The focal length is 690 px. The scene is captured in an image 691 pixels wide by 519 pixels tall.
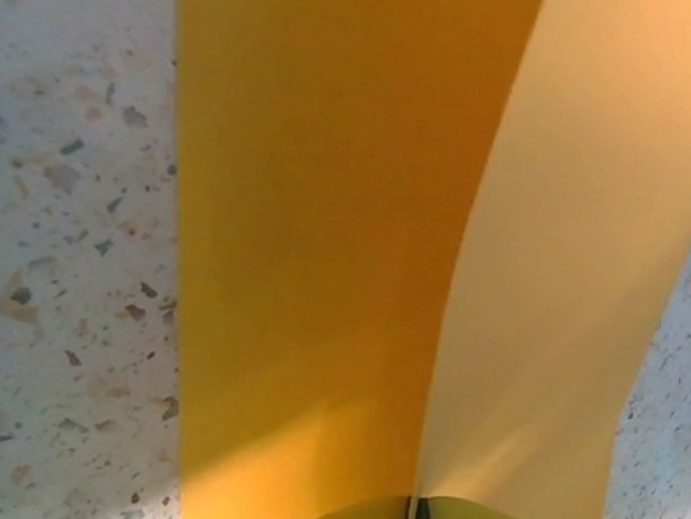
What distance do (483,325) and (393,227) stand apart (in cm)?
3.2

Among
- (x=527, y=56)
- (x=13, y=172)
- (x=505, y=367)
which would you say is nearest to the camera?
(x=13, y=172)

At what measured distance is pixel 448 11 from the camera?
3.78 inches

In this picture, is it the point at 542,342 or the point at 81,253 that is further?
the point at 542,342

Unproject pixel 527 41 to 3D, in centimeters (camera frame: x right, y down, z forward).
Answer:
(2.9, -3.4, 10.6)

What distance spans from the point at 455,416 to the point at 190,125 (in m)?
0.07

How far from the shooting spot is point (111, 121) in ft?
0.26

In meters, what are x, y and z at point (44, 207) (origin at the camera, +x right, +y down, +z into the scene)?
(-0.033, -0.006, 0.077)

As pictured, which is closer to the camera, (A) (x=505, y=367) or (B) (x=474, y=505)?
(B) (x=474, y=505)

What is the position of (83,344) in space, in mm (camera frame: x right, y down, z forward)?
(-32, 10, 85)

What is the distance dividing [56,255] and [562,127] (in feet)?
0.28

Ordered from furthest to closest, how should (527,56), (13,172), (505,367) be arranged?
(505,367), (527,56), (13,172)

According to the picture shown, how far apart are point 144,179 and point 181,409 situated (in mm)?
33

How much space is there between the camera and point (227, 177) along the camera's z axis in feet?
0.28

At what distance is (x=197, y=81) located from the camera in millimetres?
81

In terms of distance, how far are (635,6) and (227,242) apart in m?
0.09

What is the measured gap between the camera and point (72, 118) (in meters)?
0.08

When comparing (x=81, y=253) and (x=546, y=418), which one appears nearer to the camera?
(x=81, y=253)

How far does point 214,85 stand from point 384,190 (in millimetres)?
30

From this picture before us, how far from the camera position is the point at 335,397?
0.361 ft

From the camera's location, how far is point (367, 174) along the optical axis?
98 mm

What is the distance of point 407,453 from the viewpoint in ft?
0.41

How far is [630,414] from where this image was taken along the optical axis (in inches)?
6.62
